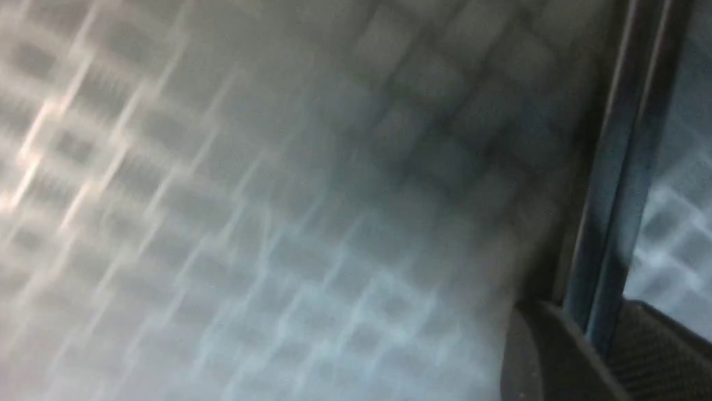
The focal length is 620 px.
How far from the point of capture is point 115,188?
10.1 cm

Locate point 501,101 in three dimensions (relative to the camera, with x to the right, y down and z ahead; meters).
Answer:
(0.024, -0.016, 0.102)

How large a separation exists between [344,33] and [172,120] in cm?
3.0

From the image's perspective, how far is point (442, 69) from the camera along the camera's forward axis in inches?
3.87

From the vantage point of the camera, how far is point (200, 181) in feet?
0.336

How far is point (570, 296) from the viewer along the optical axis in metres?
0.115

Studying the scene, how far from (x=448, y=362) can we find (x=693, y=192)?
5.4 cm

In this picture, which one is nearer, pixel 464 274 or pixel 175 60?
pixel 175 60

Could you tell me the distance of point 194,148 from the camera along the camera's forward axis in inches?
3.93

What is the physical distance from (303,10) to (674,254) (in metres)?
0.081

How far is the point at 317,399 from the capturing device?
0.124 m

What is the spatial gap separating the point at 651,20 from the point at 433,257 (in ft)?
0.170

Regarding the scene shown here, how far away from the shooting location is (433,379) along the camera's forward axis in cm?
12.5

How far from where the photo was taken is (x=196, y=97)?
9.6cm

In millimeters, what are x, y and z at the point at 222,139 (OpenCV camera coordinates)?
(-22, -10, 100)

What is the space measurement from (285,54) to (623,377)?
7.6 cm

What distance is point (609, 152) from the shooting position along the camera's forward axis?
0.106m

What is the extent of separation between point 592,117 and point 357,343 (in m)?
0.059

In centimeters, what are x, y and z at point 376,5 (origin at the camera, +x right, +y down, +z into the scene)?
(0.3, -3.0, 9.4)
